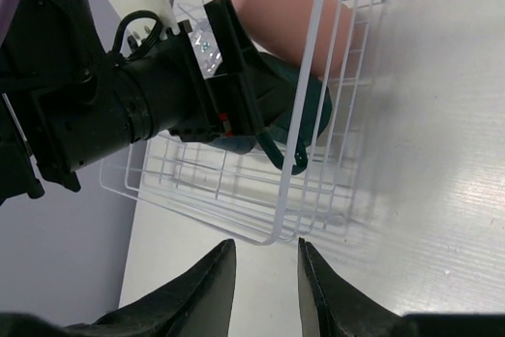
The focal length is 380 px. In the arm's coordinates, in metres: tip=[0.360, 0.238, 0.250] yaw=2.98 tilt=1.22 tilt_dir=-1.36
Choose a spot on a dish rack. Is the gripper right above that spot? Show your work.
Dish rack: pixel (237, 195)
Going straight down, the gripper lands at: (476, 261)
Offset right in the picture ≈ -0.305 m
Offset up in the picture ≈ 0.098 m
Picture right, in the arm's axes = (cos(yaw), sin(yaw)) = (cos(2.98), sin(2.98)) = (-0.987, 0.161)
Picture up, in the arm's axes = (-sin(yaw), cos(yaw)) = (-0.161, -0.987)
Move = offset right × picture right + offset up × picture up = -0.305 × (-0.987, 0.161) + 0.098 × (-0.161, -0.987) = (0.285, -0.146) m
Goal = tip + move = (0.360, 0.238) + (0.285, -0.146) = (0.645, 0.092) m
Distance to move = √(0.285² + (-0.146)²) = 0.320 m
Lined up (within 0.02 m)? 0.320 ≥ 0.02, so no
